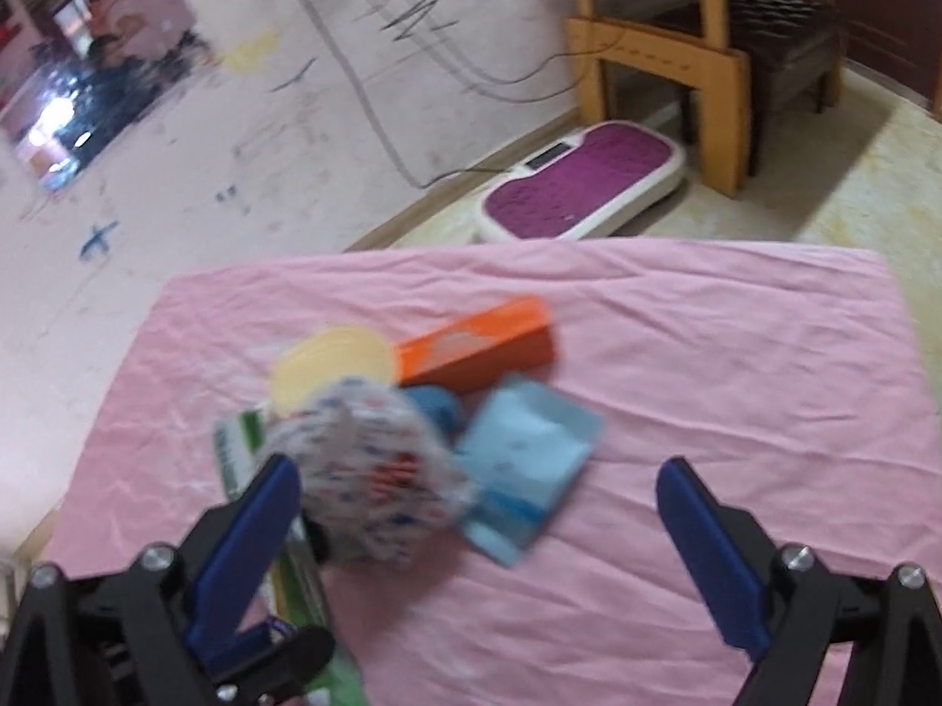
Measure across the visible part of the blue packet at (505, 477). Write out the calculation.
Actual size: about 7.4 cm
Endpoints: (467, 538), (560, 392)
Apparent size = sqrt((560 - 467)^2 + (538 - 392)^2) = 173 px
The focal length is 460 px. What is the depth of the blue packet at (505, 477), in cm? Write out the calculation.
Depth = focal length * actual size / apparent size = 460 * 7.4 / 173 = 19.7 cm
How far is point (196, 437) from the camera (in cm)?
25.4
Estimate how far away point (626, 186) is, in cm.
117.6
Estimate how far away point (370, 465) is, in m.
0.15
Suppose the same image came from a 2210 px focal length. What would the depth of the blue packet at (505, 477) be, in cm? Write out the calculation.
Depth = focal length * actual size / apparent size = 2210 * 7.4 / 173 = 94.5 cm
